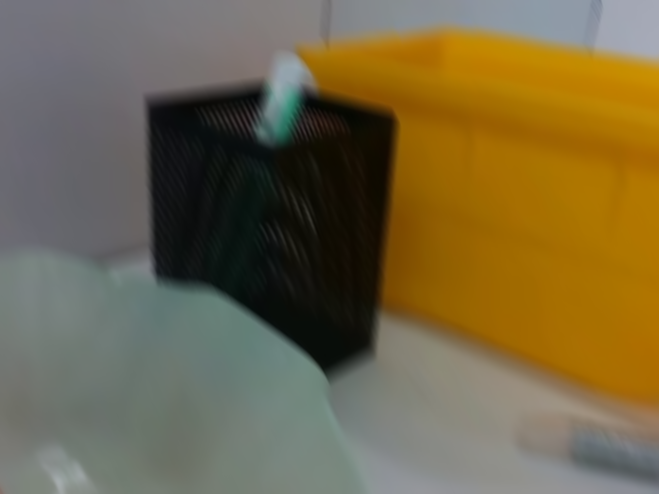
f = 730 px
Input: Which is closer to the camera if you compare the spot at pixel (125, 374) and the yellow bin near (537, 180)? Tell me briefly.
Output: Going with the spot at pixel (125, 374).
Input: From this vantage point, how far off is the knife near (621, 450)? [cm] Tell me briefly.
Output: Estimated at 26.8 centimeters.
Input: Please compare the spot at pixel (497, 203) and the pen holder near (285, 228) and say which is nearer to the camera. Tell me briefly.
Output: It's the pen holder near (285, 228).
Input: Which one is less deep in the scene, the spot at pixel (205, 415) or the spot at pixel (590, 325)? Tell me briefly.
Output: The nearer one is the spot at pixel (205, 415).
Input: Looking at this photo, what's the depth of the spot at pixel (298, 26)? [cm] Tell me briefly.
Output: Depth: 44.3 centimeters.
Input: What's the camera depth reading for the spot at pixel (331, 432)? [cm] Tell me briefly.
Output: Roughly 19.3 centimeters from the viewpoint.
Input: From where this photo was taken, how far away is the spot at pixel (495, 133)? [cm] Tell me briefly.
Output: The spot at pixel (495, 133) sits about 30.2 centimeters away.
